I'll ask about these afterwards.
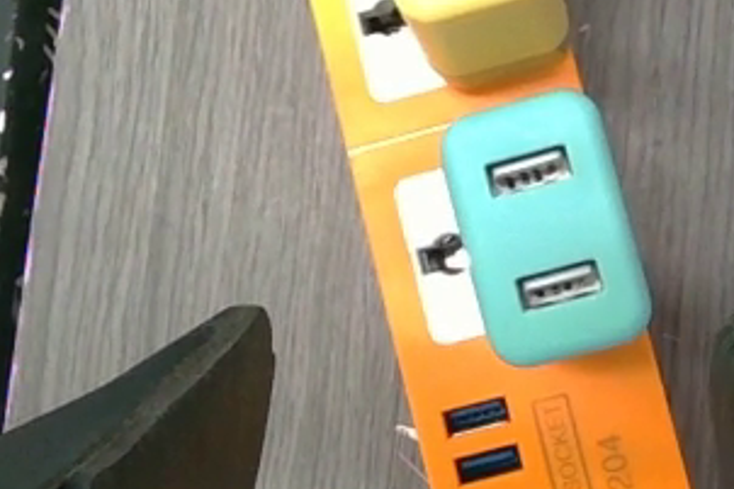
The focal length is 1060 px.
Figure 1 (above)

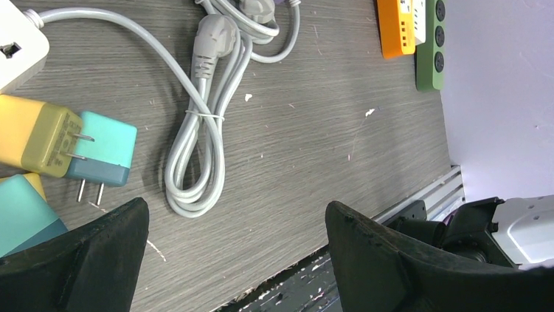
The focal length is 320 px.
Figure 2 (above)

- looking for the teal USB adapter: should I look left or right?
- Left
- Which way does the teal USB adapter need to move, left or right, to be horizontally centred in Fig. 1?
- Left
